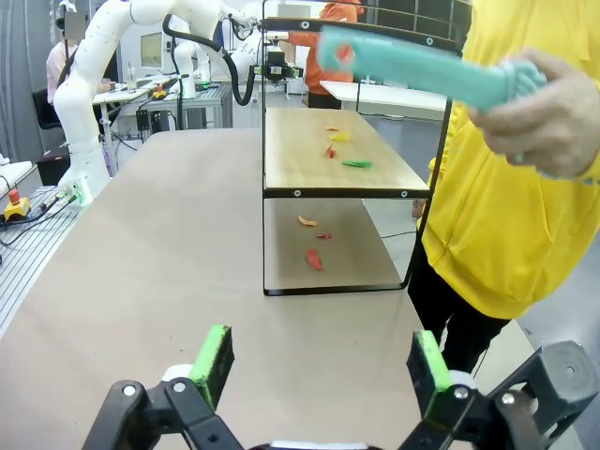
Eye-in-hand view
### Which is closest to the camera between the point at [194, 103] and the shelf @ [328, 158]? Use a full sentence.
Out of the point at [194, 103] and the shelf @ [328, 158], closest to the camera is the shelf @ [328, 158].

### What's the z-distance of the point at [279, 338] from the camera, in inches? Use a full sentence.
The point at [279, 338] is at a depth of 15.2 in.

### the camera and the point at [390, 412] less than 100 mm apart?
no

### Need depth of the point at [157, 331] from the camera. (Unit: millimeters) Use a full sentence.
Measured from the camera, the point at [157, 331] is 412 mm away.

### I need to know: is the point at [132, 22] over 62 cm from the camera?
yes

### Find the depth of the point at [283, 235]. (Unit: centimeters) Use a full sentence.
The point at [283, 235] lies at roughly 57.0 cm from the camera.

